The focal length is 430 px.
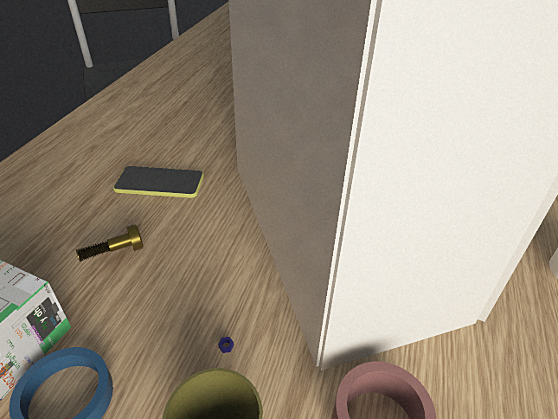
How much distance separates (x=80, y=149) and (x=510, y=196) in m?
0.750

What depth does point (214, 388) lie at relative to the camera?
419 mm

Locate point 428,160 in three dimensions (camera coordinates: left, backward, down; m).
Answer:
(-0.116, -0.327, -0.038)

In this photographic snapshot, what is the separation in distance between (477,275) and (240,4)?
430mm

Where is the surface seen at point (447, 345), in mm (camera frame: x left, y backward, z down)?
(-209, -530, 168)

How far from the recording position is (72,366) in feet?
1.648

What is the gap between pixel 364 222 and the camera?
351 mm

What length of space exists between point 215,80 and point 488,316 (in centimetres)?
81.1

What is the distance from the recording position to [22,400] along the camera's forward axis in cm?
45.4

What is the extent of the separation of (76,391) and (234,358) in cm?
17.5

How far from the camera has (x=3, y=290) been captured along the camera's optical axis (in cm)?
46.9

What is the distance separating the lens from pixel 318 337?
0.472 metres

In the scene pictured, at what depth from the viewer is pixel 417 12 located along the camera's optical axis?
9.52 inches

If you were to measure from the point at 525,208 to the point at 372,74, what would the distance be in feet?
0.827

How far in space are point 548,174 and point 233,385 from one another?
0.355m

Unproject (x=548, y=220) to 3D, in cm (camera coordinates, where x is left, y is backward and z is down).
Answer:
(-45.0, -70.4, 1.8)

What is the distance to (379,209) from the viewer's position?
0.347 m

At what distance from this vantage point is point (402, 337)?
51.4 cm
